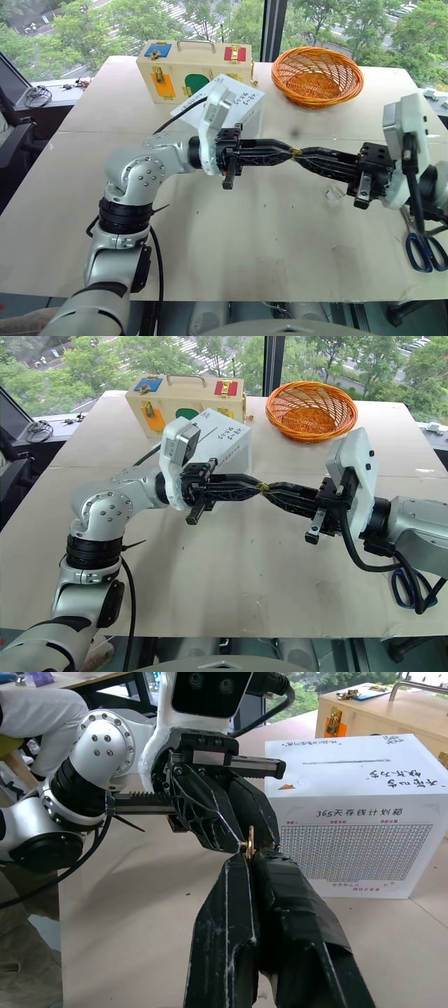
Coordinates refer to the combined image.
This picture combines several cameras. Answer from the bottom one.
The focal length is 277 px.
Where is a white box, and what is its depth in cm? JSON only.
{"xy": [357, 819], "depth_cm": 25.0}
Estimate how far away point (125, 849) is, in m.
0.41
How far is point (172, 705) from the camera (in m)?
0.16
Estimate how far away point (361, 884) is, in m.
0.30
